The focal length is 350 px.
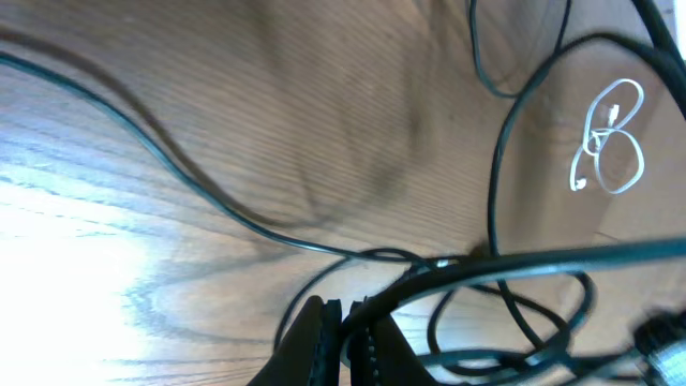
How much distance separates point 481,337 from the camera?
55.8 centimetres

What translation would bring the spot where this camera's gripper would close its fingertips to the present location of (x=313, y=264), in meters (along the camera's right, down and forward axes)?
(-0.024, 0.020, 0.171)

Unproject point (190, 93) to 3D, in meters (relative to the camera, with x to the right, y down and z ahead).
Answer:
(-0.078, -0.050, 0.173)

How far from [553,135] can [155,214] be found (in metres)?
0.489

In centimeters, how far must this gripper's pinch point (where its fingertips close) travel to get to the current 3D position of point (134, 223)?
13.6

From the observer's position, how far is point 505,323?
0.610 metres

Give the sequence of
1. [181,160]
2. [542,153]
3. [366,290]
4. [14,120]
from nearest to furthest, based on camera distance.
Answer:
[14,120] → [181,160] → [366,290] → [542,153]

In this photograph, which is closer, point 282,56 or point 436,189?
point 282,56

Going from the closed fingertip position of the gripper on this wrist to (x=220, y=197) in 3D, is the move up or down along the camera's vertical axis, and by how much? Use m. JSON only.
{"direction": "up", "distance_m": 0.031}

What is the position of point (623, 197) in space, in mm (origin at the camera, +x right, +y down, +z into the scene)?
(626, 10, 777)

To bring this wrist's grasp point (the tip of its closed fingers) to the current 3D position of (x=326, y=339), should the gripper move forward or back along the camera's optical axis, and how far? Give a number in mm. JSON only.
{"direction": "back", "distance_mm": 21}

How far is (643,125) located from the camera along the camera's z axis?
745 mm

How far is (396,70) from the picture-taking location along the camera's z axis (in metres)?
0.253

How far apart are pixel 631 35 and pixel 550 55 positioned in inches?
10.46

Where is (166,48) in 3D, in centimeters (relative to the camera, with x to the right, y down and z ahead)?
(-8.3, -6.7, 16.0)

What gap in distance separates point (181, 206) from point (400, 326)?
28.1 centimetres

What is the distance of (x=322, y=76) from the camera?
0.712ft

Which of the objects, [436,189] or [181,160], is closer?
[181,160]

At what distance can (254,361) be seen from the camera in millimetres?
262

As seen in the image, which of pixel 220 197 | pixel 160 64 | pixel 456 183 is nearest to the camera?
pixel 160 64

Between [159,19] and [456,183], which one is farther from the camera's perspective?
[456,183]

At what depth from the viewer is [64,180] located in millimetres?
153

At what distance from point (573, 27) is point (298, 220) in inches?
15.85

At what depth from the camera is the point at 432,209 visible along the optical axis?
0.344 metres

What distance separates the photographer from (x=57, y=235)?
0.158 metres

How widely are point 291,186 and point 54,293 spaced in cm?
13.3

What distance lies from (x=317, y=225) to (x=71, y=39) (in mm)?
171
